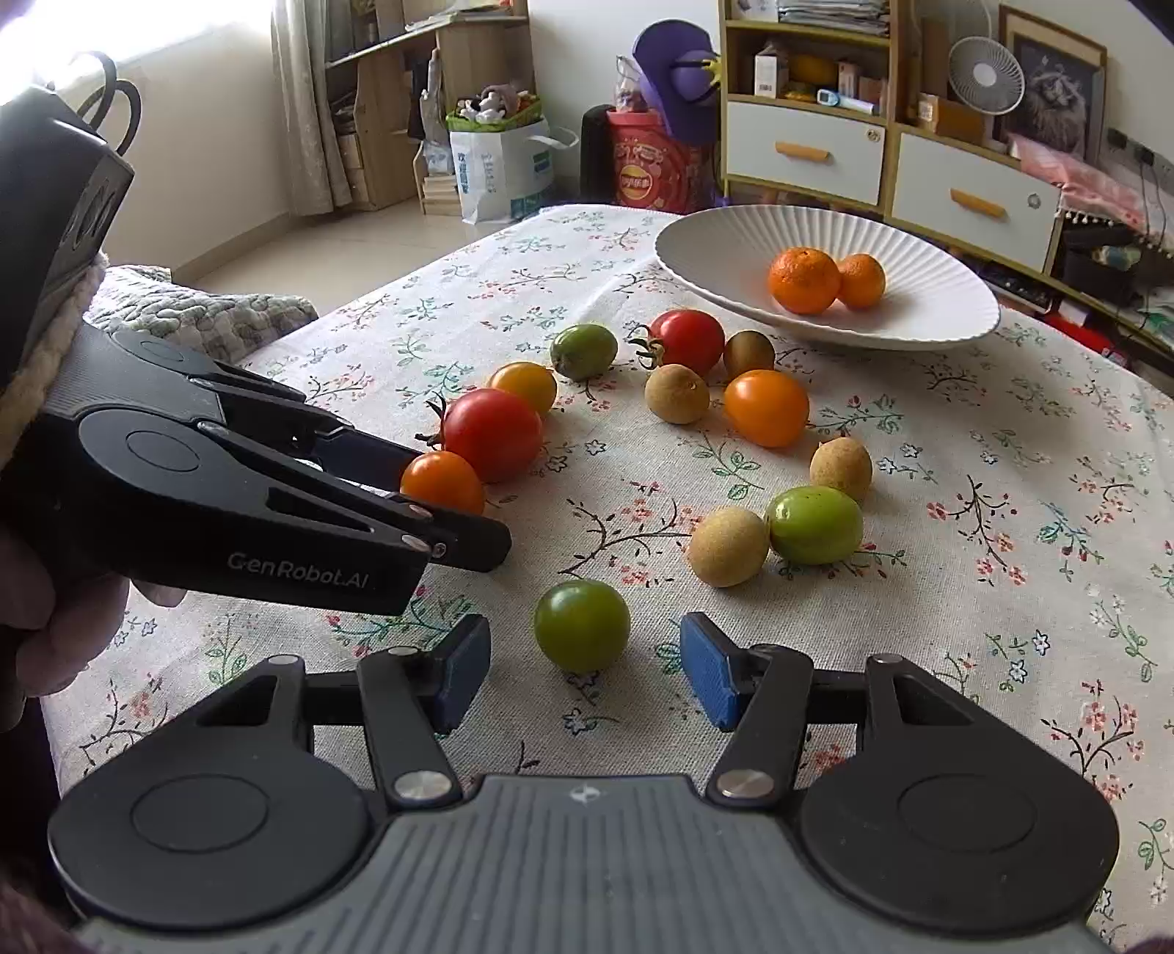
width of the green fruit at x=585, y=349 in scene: 3.4 centimetres
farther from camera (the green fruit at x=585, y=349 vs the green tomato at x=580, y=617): the green fruit
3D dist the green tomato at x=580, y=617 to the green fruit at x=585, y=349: 15.1 centimetres
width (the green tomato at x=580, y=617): 2.7 centimetres
